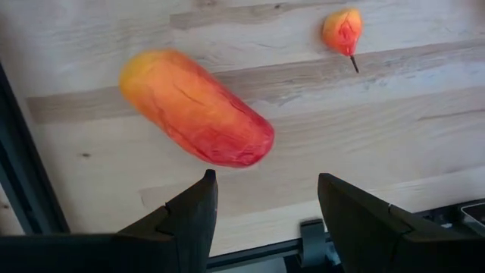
How much length does the long red-orange fruit near 196,108 have?
Looks like 0.106 metres.
In this image, which is closer: the long red-orange fruit near 196,108 or the black frame rail?
The long red-orange fruit.
Distance from the small orange fruit near 342,30 to the long red-orange fruit near 196,108?
~0.124 metres
Could a parallel gripper set to 0.12 metres close around the long red-orange fruit near 196,108? Answer yes or no.
yes
